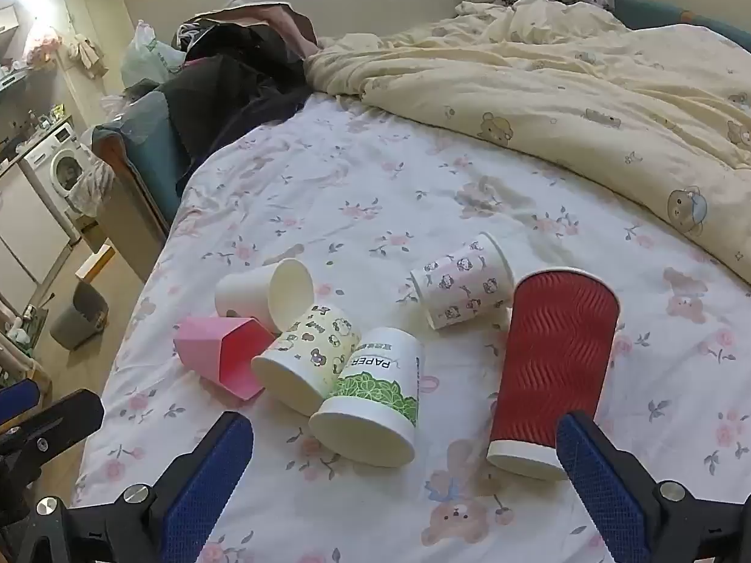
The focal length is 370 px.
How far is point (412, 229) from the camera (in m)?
0.423
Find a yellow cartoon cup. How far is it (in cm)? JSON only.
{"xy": [304, 353], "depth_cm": 25.6}
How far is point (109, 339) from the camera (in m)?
1.113
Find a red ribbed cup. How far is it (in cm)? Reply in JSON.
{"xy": [552, 372], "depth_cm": 21.9}
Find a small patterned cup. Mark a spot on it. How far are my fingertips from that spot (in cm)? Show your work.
Where the fingertips would meet: at (408, 411), depth ≈ 12.9 cm
Small patterned cup: at (462, 281), depth ≈ 28.5 cm
Ahead = object depth − fingertip depth = 28.5 − 12.9 = 15.6 cm
Right of the fingertips ≈ 4.3 cm
Down from the fingertips ≈ -5.7 cm
Straight-line distance = √(ahead² + right² + down²) = √(15.6² + 4.3² + (-5.7)²) = 17.2 cm
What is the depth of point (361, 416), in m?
0.210
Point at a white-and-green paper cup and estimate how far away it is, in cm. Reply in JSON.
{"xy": [377, 397], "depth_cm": 22.4}
